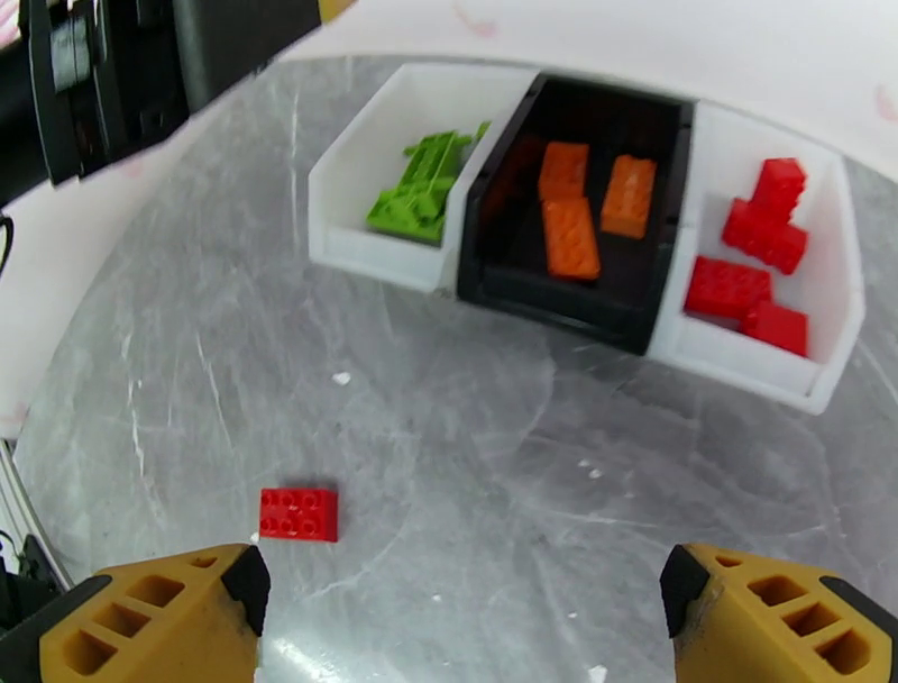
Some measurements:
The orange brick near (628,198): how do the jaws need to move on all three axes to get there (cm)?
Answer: 11.7 right, 3.6 up, 26.4 forward
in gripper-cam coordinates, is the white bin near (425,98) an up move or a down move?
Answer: up
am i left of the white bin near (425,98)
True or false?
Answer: False
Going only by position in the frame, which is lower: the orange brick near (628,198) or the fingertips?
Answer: The fingertips
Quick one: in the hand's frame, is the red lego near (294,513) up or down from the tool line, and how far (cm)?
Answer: 12.5 down
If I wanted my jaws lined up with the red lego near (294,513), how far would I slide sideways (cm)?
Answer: 10.3 left
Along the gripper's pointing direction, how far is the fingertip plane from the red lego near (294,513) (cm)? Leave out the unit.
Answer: 12.6
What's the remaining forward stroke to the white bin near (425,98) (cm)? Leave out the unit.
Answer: 36.5
